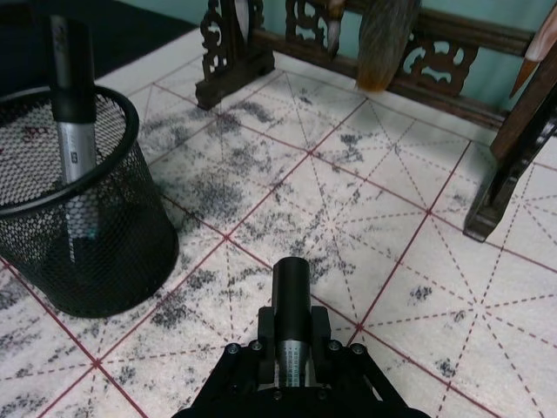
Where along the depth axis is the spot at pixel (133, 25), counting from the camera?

The spot at pixel (133, 25) sits about 43.4 centimetres away.

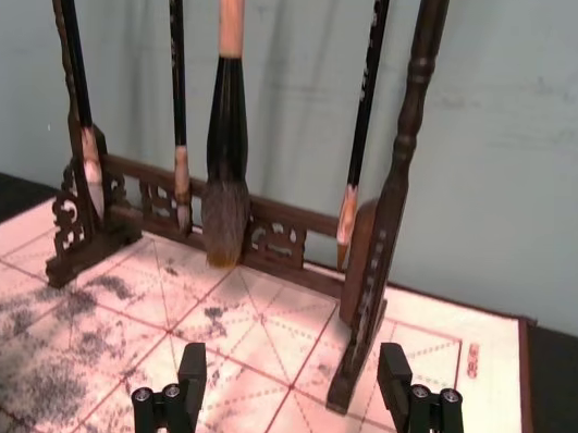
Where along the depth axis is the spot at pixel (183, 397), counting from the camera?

The spot at pixel (183, 397) sits about 14.1 centimetres away.

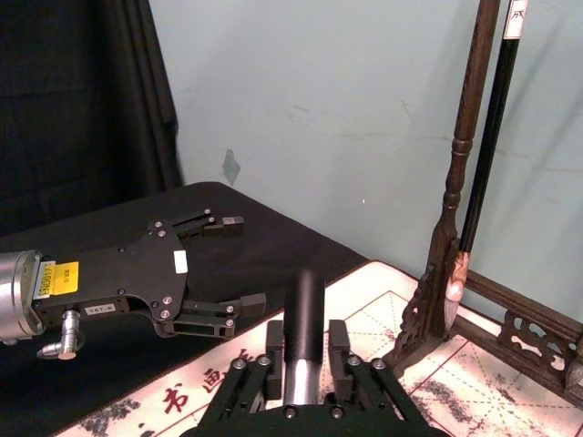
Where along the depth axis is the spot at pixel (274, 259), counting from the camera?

The spot at pixel (274, 259) sits about 48.3 centimetres away.

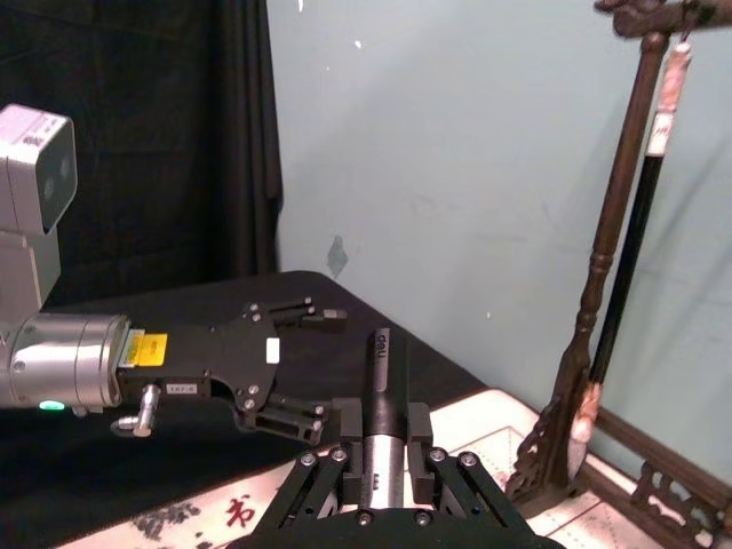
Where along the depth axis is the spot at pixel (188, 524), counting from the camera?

The spot at pixel (188, 524) sits about 31.8 centimetres away.

